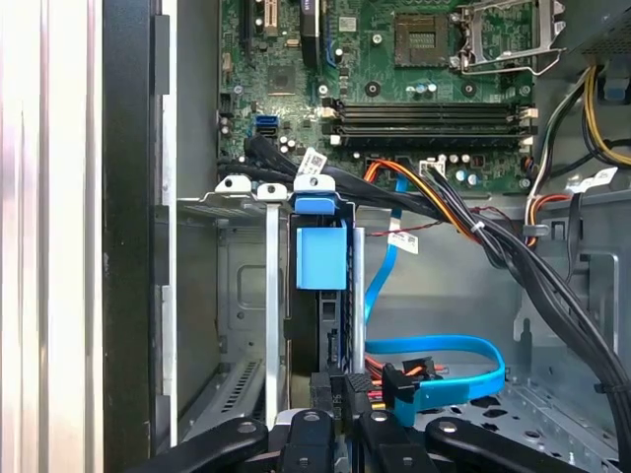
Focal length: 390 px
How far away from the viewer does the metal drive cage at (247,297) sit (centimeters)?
32.4 centimeters
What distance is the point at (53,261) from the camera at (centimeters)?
32.9 centimeters
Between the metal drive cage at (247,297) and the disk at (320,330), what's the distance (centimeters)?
16.3 centimeters
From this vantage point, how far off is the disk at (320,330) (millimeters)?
171 millimeters
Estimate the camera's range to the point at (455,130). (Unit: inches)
11.7 inches
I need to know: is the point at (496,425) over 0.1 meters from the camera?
yes
